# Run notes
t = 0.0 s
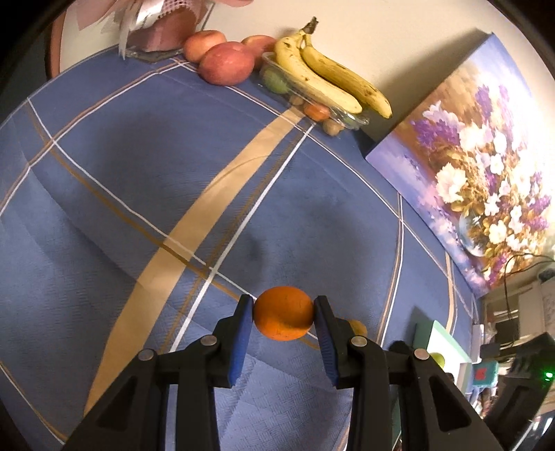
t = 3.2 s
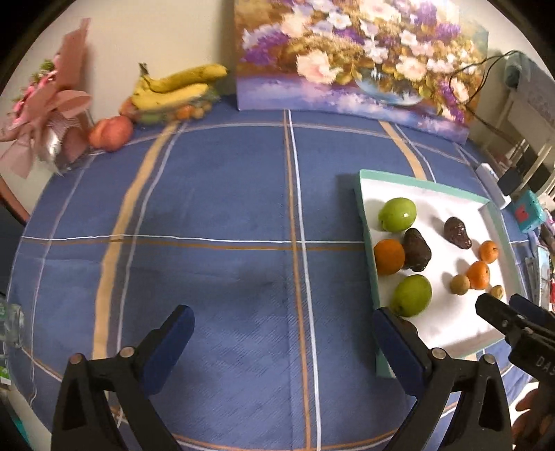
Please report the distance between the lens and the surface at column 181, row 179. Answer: 259 mm
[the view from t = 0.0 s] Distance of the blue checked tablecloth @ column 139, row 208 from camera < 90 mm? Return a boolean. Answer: False
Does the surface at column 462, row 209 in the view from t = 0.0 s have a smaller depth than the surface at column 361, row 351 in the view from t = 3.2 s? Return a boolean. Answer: False
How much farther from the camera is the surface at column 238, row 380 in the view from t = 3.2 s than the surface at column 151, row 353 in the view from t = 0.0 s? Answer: 94 mm
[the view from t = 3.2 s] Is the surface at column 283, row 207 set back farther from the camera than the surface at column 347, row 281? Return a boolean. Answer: True
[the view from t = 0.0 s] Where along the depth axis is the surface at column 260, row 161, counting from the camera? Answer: 209 mm
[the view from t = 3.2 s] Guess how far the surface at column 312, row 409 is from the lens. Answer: 143 mm
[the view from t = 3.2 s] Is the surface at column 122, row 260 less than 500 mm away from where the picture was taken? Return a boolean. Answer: True
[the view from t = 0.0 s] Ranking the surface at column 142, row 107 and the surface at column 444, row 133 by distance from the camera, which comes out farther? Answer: The surface at column 444, row 133
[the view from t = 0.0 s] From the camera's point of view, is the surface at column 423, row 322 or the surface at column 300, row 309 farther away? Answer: The surface at column 423, row 322
